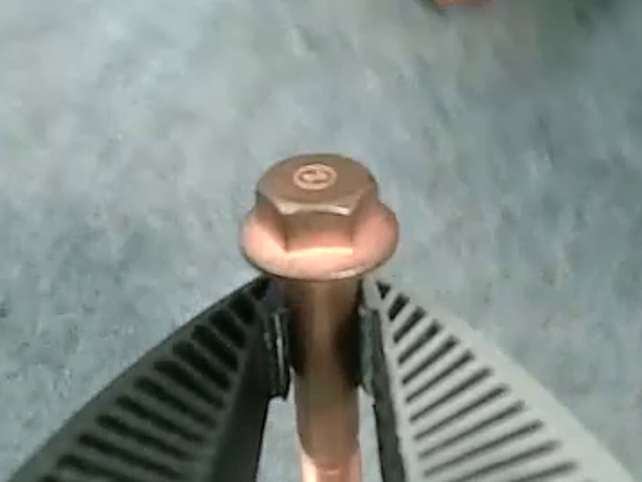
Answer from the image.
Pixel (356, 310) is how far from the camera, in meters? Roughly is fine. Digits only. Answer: 0.12
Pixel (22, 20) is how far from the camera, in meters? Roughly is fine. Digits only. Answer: 0.25
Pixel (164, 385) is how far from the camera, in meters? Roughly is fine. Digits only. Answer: 0.10
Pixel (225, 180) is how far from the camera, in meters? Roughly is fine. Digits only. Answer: 0.24
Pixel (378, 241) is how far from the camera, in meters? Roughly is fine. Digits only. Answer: 0.12
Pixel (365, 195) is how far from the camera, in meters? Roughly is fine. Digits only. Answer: 0.12
